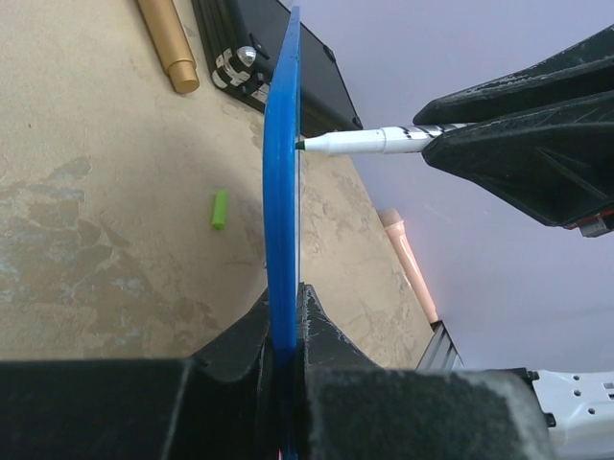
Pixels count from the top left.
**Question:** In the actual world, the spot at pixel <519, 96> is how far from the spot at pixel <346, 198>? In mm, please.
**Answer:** 493 millimetres.

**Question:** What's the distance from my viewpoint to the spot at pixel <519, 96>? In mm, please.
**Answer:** 137 millimetres.

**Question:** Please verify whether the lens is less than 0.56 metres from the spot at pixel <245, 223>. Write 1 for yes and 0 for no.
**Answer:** 1

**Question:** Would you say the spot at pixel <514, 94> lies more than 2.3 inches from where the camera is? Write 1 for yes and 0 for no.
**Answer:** 1

